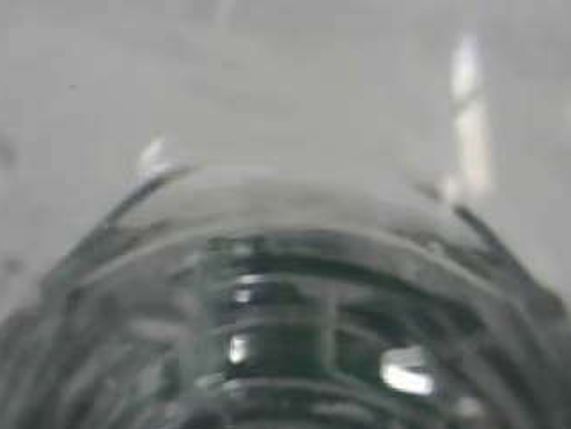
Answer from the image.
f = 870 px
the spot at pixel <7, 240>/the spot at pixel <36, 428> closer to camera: The spot at pixel <36, 428>.
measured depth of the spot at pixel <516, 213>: 31.4 centimeters.
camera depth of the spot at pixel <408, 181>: 32.7 centimeters.
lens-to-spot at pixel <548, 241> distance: 29.9 centimeters.
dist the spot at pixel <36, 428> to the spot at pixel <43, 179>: 22.3 centimeters.
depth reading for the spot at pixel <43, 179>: 30.9 centimeters.
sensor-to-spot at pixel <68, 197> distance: 30.0 centimeters.
